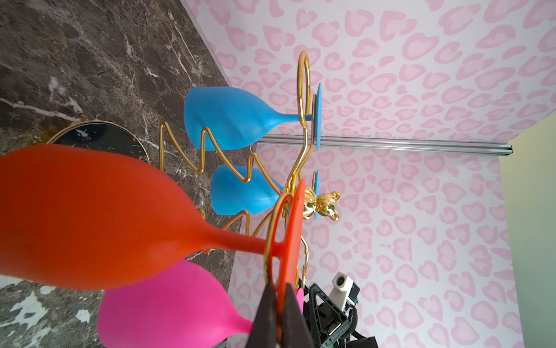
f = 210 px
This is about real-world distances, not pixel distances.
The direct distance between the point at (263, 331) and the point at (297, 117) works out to two hundred thirty-eight millimetres.
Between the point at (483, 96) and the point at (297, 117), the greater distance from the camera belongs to the point at (483, 96).
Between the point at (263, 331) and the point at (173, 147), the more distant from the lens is the point at (173, 147).
